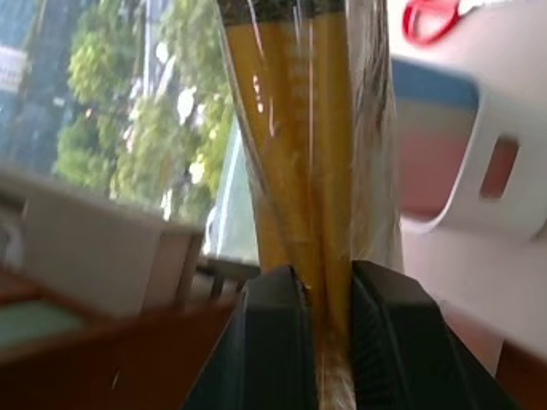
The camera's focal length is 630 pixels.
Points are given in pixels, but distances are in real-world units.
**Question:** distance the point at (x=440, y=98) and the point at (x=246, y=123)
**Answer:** 29.3 centimetres

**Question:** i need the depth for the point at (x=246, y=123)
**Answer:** 9.6 centimetres

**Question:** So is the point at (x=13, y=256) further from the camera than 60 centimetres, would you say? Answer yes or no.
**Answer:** no

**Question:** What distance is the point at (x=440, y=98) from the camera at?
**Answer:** 36.7 centimetres

